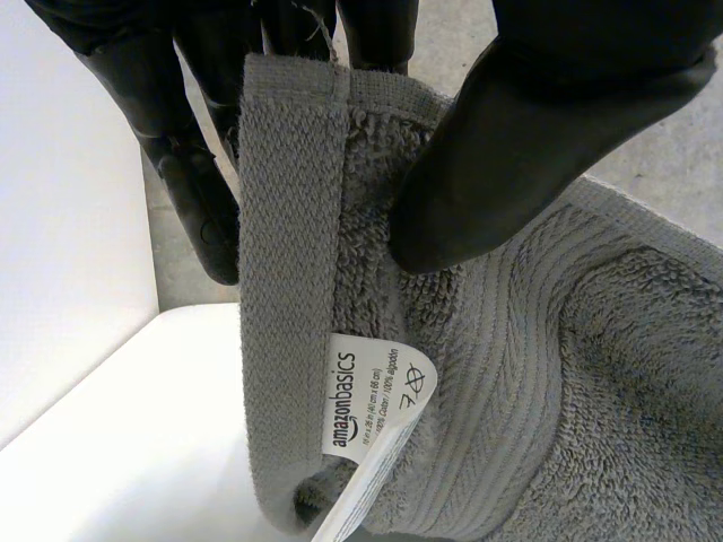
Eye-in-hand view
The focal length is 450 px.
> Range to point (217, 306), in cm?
about 61.8 centimetres
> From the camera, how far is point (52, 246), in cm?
about 38.2 centimetres
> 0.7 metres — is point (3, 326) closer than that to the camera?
yes
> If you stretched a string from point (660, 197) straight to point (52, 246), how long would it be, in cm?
about 77.7 centimetres
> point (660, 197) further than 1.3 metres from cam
no
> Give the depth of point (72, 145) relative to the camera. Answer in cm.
about 41.7 centimetres
